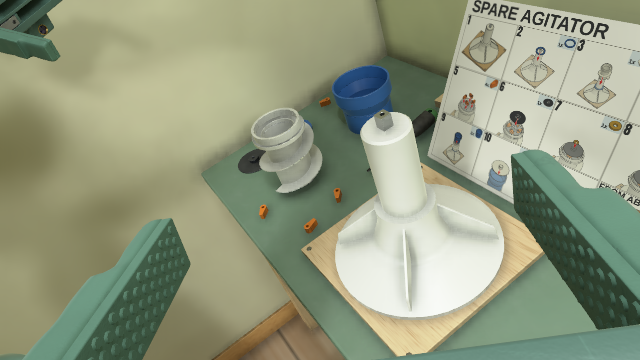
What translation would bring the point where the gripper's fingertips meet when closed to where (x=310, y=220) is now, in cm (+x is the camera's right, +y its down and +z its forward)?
(-2.4, 6.5, 71.2)

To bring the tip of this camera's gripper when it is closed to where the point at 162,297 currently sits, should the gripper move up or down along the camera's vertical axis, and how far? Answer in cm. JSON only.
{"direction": "down", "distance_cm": 2.5}

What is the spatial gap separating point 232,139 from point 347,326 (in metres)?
0.62

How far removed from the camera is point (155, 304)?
135 millimetres

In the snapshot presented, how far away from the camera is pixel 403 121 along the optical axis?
591mm

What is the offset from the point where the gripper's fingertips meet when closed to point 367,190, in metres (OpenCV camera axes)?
(0.087, 0.010, 0.746)

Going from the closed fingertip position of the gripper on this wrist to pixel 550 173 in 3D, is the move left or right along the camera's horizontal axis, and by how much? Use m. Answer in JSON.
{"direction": "right", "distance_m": 0.055}

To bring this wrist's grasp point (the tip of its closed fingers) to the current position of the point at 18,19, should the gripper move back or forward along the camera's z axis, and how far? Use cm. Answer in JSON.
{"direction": "forward", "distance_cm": 33.6}

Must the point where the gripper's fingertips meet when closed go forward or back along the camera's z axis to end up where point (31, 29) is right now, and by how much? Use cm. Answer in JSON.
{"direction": "forward", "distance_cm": 35.7}

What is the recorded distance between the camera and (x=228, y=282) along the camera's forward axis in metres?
1.36

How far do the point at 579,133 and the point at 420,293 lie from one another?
32.5cm

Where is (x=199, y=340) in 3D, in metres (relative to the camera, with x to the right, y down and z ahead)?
(-0.367, 0.489, 1.399)

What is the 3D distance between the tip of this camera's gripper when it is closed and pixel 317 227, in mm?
718

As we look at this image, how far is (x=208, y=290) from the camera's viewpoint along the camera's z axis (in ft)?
4.36

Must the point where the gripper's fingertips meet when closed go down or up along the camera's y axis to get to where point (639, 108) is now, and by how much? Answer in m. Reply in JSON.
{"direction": "up", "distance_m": 0.103}

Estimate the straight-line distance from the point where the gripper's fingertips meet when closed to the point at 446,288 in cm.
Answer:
55.5

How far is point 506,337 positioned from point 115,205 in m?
0.86

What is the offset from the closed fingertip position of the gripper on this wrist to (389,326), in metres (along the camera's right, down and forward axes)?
(0.094, 0.201, 0.511)

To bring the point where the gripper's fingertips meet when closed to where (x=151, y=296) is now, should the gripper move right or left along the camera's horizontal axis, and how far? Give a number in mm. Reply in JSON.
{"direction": "left", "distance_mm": 55}

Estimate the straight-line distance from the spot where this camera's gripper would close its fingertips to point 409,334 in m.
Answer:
0.55
